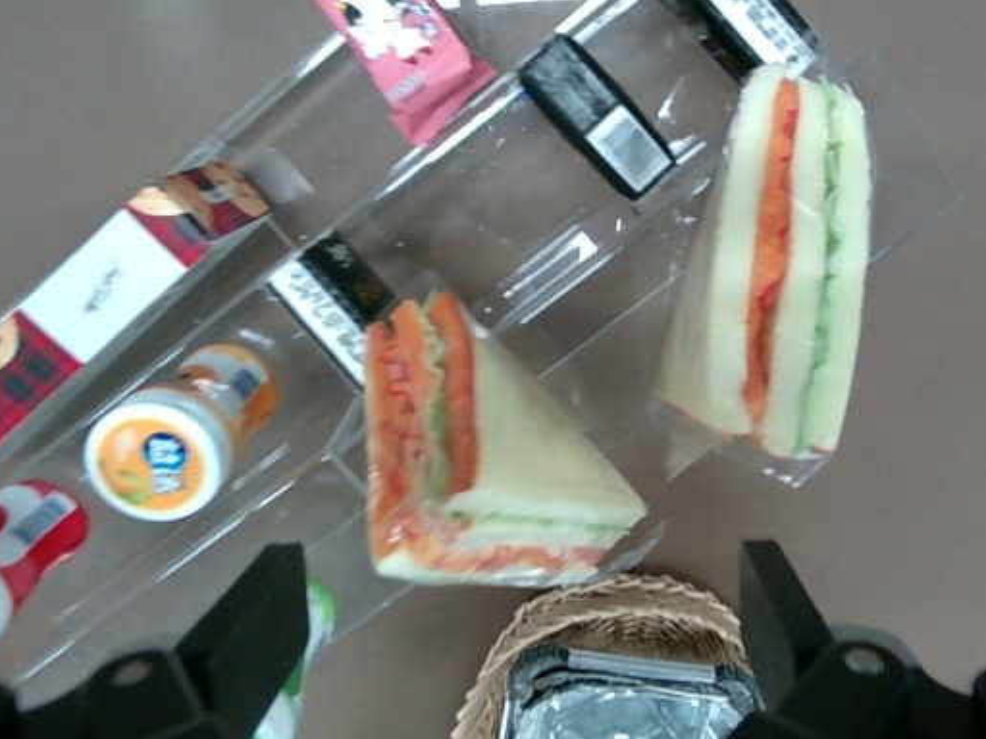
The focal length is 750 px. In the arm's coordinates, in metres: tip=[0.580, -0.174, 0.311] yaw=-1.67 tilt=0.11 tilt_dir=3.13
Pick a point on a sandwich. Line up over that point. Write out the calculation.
Sandwich: pixel (777, 264)
Spot straight below the gripper: (557, 258)
Error right in the picture ~ 0.079 m
Error up in the picture ~ 0.037 m
Picture right, in the arm's axes = (cos(yaw), sin(yaw)) = (cos(-1.67), sin(-1.67)) = (-0.099, -0.995)
Picture up, in the arm's axes = (-sin(yaw), cos(yaw)) = (0.995, -0.099)
Move = error right * picture right + error up * picture up = 0.079 * (-0.099, -0.995) + 0.037 * (0.995, -0.099) = (0.029, -0.082) m
Goal = tip + move = (0.580, -0.174) + (0.029, -0.082) = (0.609, -0.256) m
Distance to move = sqrt(0.029**2 + (-0.082)**2) = 0.087 m
Lined up to begin with (within 0.02 m)? 0.087 >= 0.02, so no
